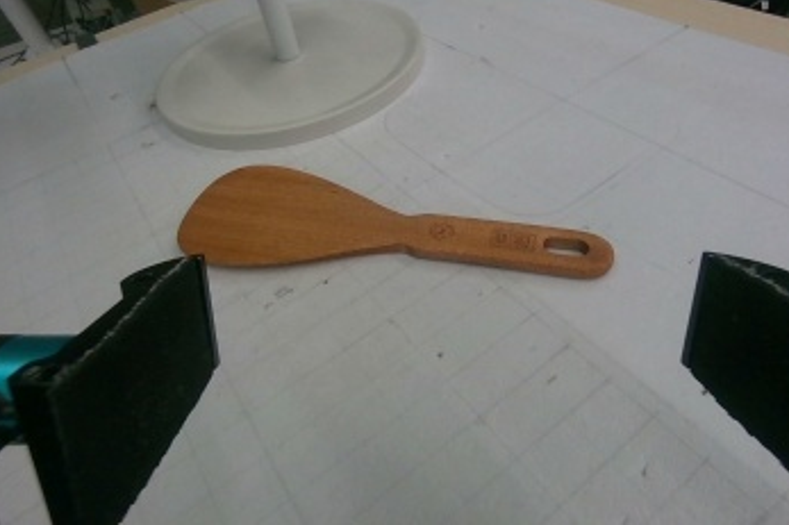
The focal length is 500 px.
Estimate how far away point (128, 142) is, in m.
0.354
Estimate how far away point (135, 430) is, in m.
0.068
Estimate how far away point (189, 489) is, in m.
0.181
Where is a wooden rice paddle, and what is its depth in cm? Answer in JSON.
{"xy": [289, 221], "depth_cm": 26.1}
